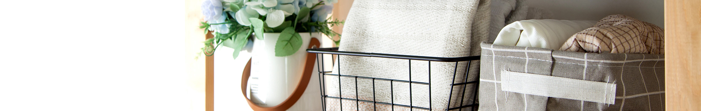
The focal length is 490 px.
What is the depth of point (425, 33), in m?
1.045
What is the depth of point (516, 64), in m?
0.826
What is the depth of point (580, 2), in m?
1.136
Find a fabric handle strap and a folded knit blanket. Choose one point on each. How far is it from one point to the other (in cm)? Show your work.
Fabric handle strap: at (557, 87), depth: about 77.7 cm
Folded knit blanket: at (618, 37), depth: about 75.6 cm
Gap in the image plane: about 11.6 cm
Depth gap = 77.7 - 75.6 = 2.1 cm
Total distance = sqrt(gap in the image plane^2 + depth gap^2) = sqrt(11.6^2 + 2.1^2) = 11.8 cm
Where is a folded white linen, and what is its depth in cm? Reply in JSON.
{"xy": [540, 32], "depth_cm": 82.2}
